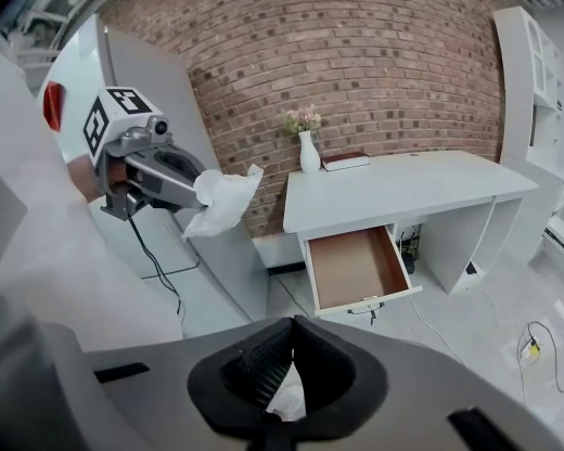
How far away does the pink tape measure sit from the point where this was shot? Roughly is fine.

I don't see any pink tape measure in this image.

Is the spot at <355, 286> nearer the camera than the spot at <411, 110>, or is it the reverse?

The spot at <355, 286>.

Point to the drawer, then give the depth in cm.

<351, 266>, 59 centimeters

